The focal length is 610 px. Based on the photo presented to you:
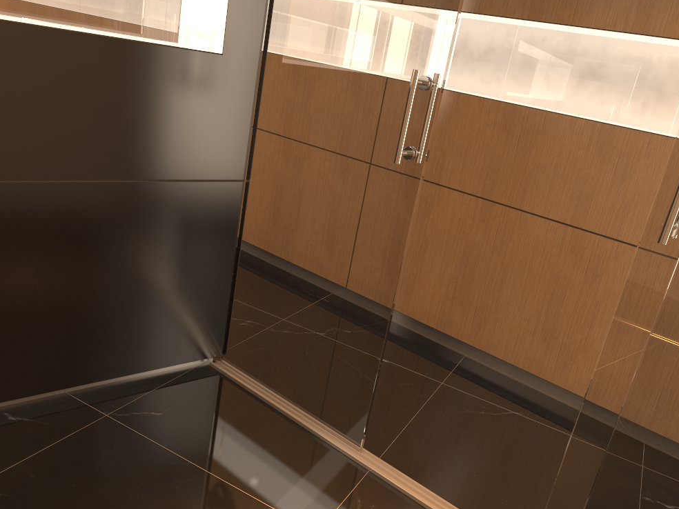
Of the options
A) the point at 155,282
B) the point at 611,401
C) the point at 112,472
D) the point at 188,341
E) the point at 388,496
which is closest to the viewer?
the point at 611,401

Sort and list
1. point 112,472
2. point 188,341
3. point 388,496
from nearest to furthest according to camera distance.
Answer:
point 112,472
point 388,496
point 188,341

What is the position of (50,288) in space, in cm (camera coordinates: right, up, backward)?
(-109, -13, -232)

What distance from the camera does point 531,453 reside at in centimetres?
276

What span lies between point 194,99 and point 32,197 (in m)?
0.71

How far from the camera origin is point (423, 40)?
6.80 ft

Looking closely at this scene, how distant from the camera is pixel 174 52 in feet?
7.57

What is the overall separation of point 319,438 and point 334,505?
15.5 inches

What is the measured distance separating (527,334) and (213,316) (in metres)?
1.65

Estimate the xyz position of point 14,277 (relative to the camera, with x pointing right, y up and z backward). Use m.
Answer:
(-1.18, -0.08, -2.22)

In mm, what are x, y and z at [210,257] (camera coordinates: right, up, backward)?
(-577, -14, -2745)

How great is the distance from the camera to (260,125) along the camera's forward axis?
260cm

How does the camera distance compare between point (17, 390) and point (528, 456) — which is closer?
point (17, 390)

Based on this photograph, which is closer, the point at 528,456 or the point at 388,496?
the point at 388,496

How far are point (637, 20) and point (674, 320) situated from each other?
167 cm

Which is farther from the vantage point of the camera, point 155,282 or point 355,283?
point 155,282

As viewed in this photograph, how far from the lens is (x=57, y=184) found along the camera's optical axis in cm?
220

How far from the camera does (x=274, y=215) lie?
8.62 feet

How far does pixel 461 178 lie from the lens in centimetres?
338

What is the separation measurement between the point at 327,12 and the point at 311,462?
1.74 m

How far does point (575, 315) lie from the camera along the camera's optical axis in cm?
310

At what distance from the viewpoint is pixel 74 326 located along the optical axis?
2.44m

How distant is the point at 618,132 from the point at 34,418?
9.21 feet
